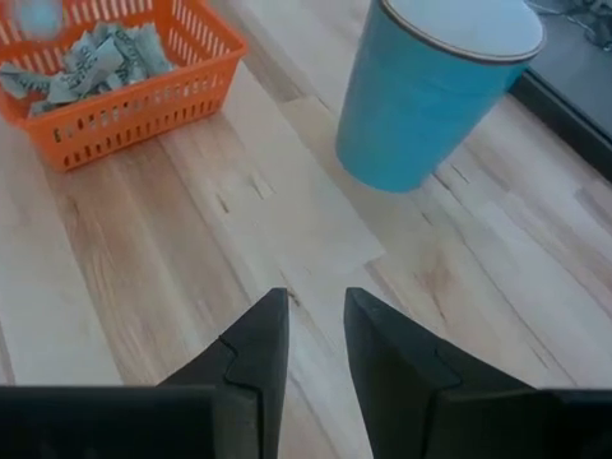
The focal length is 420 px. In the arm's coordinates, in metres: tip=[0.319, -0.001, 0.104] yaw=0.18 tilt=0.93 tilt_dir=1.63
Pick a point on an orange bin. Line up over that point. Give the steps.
Orange bin: pixel (114, 120)
Where the gripper would land: (262, 394)
Gap right in the picture: about -0.098 m
Gap up in the picture: about 0.148 m
Picture right, in the arm's axes = (cos(yaw), sin(yaw)) = (cos(0.18), sin(0.18)) = (0.984, 0.179)
Picture up, in the arm's axes = (-sin(yaw), cos(yaw)) = (-0.179, 0.984)
Move = gap right * picture right + gap up * picture up = -0.098 * (0.984, 0.179) + 0.148 * (-0.179, 0.984) = (-0.123, 0.128) m
New position = tip + move = (0.319, -0.001) + (-0.123, 0.128) = (0.196, 0.127) m
Length of the move = sqrt((-0.123)^2 + 0.128^2) = 0.178 m
Already lined up (within 0.02 m)? 0.178 >= 0.02, so no
